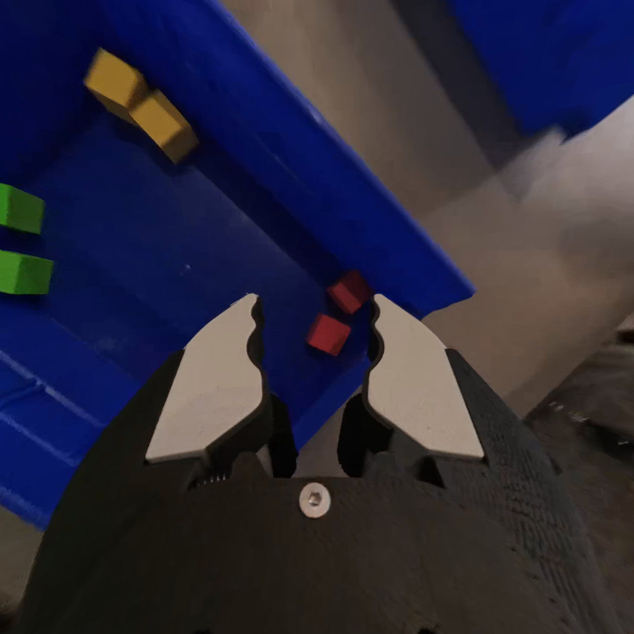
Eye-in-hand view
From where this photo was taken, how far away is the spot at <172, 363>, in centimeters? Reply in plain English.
The distance from the camera to the spot at <172, 363> is 9 cm.

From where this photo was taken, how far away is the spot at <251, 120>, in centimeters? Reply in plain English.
The distance from the camera to the spot at <251, 120> is 15 cm.

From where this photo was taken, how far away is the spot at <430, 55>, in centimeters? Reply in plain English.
The distance from the camera to the spot at <430, 55> is 22 cm.

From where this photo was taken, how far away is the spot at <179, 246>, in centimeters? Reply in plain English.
The distance from the camera to the spot at <179, 246> is 21 cm.

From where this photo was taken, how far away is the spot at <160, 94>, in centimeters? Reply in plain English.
The distance from the camera to the spot at <160, 94> is 17 cm.

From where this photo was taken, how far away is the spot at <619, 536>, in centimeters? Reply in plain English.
The distance from the camera to the spot at <619, 536> is 23 cm.

